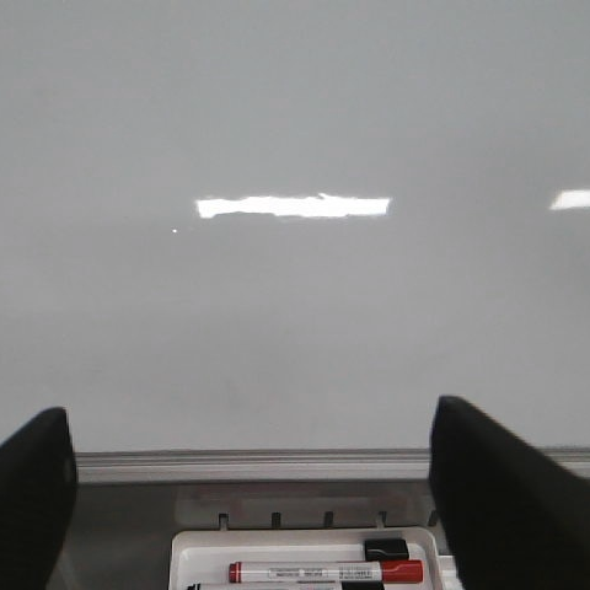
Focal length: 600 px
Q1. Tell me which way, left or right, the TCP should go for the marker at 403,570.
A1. right

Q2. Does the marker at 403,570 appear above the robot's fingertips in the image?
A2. no

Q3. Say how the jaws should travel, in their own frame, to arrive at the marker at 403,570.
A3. right by 11.4 cm, down by 29.0 cm and forward by 24.8 cm

